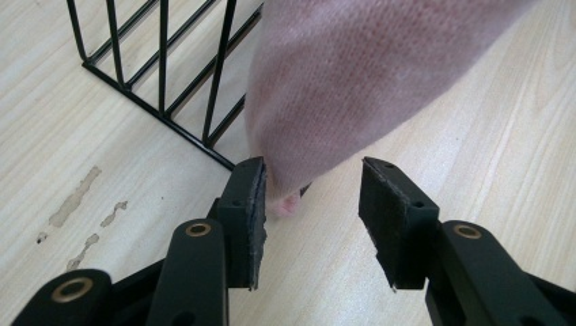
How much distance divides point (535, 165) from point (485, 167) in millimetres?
36

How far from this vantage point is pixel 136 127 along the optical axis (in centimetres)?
18.4

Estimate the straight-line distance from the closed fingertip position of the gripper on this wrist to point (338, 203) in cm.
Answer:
7.4

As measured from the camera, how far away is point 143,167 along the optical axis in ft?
0.585

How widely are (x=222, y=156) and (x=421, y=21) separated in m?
0.146

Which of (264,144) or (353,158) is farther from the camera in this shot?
(353,158)

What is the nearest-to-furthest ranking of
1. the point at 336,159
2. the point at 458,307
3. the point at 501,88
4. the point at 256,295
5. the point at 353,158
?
the point at 458,307
the point at 336,159
the point at 256,295
the point at 353,158
the point at 501,88

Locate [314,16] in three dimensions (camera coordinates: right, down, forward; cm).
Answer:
(0.6, -3.2, 6.4)

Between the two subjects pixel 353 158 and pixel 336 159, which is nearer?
pixel 336 159

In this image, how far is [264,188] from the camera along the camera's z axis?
0.090 metres

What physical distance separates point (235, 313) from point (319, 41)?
0.153m

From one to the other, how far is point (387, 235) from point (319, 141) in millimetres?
33

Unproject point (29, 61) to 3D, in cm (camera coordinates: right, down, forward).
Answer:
(-16.8, -6.6, 19.0)

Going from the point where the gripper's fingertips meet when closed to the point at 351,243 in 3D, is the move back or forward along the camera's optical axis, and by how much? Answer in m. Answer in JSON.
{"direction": "forward", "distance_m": 0.063}

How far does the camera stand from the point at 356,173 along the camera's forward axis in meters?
0.188

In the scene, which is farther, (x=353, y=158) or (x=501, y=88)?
(x=501, y=88)

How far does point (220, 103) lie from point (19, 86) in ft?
0.417

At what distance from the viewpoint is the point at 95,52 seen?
191 millimetres

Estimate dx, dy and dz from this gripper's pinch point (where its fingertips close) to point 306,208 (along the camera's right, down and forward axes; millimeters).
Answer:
(1, 20, 67)

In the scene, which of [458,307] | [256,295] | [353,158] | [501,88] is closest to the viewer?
[458,307]

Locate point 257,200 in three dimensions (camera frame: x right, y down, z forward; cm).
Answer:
(-0.8, 1.0, 8.0)

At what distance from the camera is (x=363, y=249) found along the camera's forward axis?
0.580ft

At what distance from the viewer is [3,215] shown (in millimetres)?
167

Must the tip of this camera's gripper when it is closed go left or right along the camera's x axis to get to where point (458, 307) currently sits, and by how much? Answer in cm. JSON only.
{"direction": "right", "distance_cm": 2.7}

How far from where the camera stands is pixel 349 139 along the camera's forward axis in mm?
78

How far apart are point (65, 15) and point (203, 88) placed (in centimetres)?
10.9

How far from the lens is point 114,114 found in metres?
0.185
